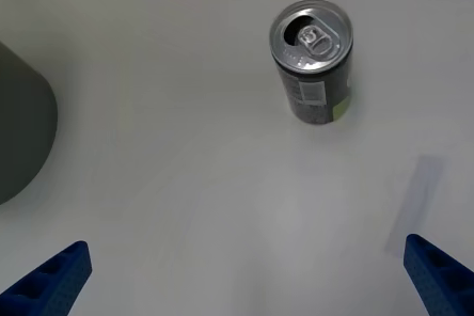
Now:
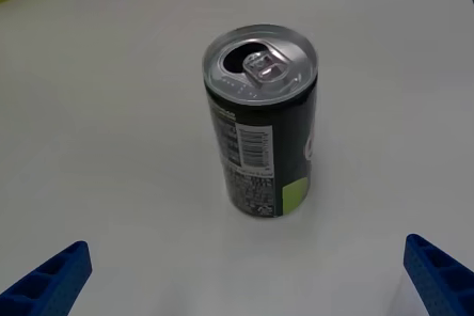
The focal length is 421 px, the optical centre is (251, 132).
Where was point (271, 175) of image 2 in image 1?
[324, 103]
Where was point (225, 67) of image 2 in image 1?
[286, 40]
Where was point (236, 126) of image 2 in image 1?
[299, 83]
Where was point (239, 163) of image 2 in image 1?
[301, 99]
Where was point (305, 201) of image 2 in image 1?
[349, 108]
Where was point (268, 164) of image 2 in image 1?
[322, 99]
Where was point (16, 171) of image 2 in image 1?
[132, 107]
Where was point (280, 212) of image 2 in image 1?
[331, 120]
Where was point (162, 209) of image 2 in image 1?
[246, 125]
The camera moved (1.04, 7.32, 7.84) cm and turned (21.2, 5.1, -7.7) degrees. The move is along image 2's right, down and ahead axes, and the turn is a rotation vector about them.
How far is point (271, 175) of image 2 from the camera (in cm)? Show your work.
In image 1: (324, 103)
Lens distortion: small
Without the rotation = (324, 103) rotated by (-21.2, -5.1, 7.7) degrees = (281, 270)
Parallax in y = 270 - 175 = 95 px
Pixels from centre = 270 - 132 = 138 px
Depth = (focal length × move down - pixels from centre × move ahead) / parallax = (421 × 7.32 - 138 × 7.84) / 95 = (3081.72 - 1081.92) / 95 = 1999.8 / 95 = 21.1 cm
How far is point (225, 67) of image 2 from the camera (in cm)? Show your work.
In image 1: (286, 40)
Lens distortion: small
Without the rotation = (286, 40) rotated by (-21.2, -5.1, 7.7) degrees = (249, 200)
Parallax in y = 200 - 67 = 133 px
Pixels from centre = 200 - 132 = 68 px
Depth = (focal length × move down - pixels from centre × move ahead) / parallax = (421 × 7.32 - 68 × 7.84) / 133 = (3081.72 - 533.12) / 133 = 2548.6 / 133 = 19.2 cm
